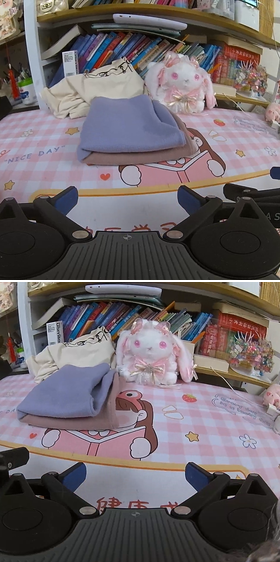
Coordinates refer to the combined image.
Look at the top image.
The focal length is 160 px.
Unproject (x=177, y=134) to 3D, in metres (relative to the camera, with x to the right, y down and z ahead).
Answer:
(0.060, -0.009, 0.253)

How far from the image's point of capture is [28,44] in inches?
13.75

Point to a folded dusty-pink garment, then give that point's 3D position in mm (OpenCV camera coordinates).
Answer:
[145,156], at (9, 28, 273)

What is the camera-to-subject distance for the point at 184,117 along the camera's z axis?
439mm

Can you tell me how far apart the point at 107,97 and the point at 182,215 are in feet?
1.23

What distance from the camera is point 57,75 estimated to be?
50.5 centimetres

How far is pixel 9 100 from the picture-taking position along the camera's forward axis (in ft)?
1.60

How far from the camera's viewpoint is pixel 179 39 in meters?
0.49

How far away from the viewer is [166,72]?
404 mm

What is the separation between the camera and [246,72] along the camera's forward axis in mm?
498

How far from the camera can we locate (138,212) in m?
0.20

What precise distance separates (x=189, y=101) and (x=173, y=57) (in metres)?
0.13

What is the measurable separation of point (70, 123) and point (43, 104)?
0.611ft

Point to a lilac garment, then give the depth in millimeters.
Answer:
(128, 125), 297 millimeters

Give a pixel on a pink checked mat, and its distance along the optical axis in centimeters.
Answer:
[30,151], 30.0 centimeters

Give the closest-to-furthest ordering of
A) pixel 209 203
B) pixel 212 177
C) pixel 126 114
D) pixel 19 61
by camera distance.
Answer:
1. pixel 209 203
2. pixel 212 177
3. pixel 126 114
4. pixel 19 61

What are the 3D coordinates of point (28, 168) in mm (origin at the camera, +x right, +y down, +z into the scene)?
(-219, 53, 258)

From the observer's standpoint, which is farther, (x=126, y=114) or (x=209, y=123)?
(x=209, y=123)

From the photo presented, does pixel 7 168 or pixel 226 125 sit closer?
pixel 7 168

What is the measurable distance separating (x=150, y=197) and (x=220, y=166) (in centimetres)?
15.7

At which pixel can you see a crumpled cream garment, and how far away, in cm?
[101,86], 45.8 cm
